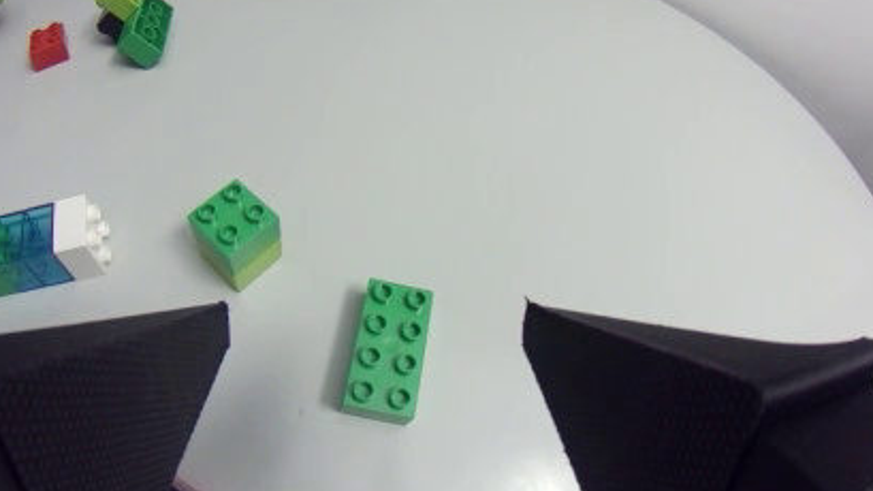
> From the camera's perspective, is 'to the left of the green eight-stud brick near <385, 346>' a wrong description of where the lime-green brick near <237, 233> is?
No.
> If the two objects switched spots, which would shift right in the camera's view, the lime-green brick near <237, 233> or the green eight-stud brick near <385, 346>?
The lime-green brick.
